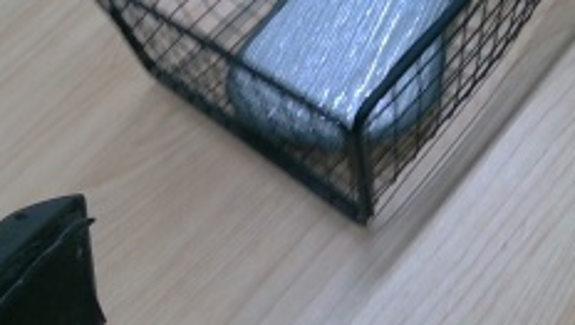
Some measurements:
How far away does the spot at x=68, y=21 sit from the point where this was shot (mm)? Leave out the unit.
327
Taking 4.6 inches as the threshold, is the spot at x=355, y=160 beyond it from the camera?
Yes.
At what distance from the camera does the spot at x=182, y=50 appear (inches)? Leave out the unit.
11.4
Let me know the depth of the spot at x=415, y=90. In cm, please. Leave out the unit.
23.2
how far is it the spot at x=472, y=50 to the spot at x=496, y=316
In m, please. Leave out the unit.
0.120
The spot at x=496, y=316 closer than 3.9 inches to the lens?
No.
